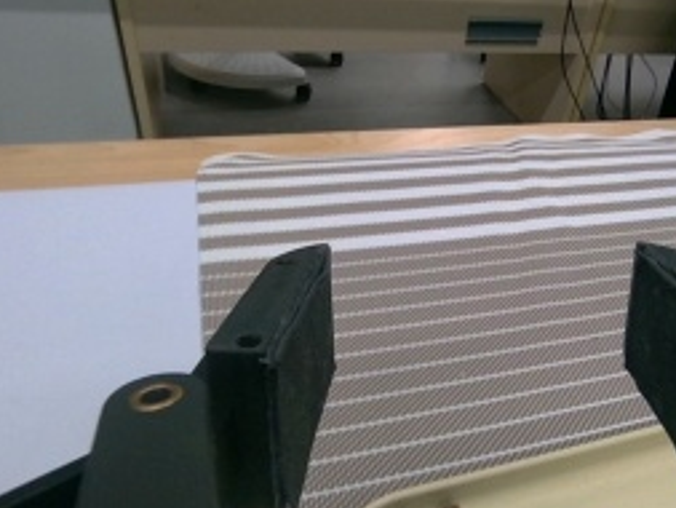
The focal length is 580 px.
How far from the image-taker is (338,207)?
35.9cm

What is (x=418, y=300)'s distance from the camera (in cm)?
29.5

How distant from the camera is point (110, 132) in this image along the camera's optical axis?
142.3 cm

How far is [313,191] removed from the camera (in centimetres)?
37.3

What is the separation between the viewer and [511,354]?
267 millimetres

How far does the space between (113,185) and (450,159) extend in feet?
0.72

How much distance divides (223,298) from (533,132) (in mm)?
335

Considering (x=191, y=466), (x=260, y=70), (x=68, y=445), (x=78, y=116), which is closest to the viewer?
(x=191, y=466)

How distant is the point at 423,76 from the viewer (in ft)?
7.08

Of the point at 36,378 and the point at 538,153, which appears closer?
the point at 36,378

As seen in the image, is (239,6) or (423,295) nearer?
(423,295)

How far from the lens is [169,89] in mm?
1936

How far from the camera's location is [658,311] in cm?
8.6

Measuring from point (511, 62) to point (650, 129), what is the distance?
1.51 m

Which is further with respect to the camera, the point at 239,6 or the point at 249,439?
the point at 239,6

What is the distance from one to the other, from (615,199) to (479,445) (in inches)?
9.09

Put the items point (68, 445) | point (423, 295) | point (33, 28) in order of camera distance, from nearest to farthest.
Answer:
point (68, 445) < point (423, 295) < point (33, 28)

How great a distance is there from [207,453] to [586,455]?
19.5 cm

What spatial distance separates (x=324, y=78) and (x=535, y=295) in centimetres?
189.2

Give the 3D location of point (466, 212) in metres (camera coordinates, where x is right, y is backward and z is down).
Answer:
(0.081, -0.360, -0.026)

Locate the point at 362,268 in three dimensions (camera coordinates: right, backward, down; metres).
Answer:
(0.014, -0.314, 0.008)

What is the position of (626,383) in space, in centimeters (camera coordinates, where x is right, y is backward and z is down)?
(13.3, -25.2, 6.0)

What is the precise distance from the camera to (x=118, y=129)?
141.9cm
